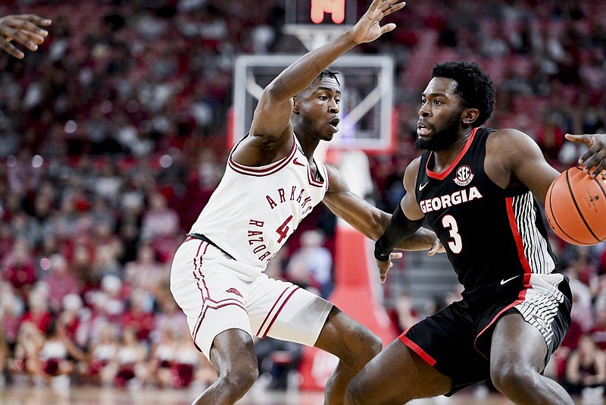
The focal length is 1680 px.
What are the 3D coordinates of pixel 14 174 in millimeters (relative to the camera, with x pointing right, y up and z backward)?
(-5908, 581, -34375)

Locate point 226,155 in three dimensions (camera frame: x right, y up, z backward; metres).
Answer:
(-1.56, 0.96, -34.56)

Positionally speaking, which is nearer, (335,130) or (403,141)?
(335,130)

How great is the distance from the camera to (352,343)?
10867mm

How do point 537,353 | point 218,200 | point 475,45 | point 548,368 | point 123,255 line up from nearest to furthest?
point 537,353 < point 218,200 < point 548,368 < point 123,255 < point 475,45

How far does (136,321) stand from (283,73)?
15920mm

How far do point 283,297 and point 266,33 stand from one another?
2939 cm

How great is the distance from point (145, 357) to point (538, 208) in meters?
15.6

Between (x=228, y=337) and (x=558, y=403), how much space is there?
2173 mm

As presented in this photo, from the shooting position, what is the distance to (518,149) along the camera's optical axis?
30.6 feet

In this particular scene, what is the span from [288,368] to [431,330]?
45.2 ft

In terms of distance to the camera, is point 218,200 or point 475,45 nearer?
point 218,200

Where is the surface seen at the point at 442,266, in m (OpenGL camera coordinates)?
(2.48, -1.14, -30.00)

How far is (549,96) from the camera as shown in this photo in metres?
35.4

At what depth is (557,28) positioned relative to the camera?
38.4 meters

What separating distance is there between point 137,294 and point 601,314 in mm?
7349

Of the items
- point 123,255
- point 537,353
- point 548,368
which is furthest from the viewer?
point 123,255

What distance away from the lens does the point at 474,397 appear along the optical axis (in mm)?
22187

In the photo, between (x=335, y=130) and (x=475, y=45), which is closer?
(x=335, y=130)

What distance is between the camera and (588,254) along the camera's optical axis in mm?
25219

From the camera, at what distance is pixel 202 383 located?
23.9 m

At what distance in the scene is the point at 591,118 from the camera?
31.9 meters

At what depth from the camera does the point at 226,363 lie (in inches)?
373
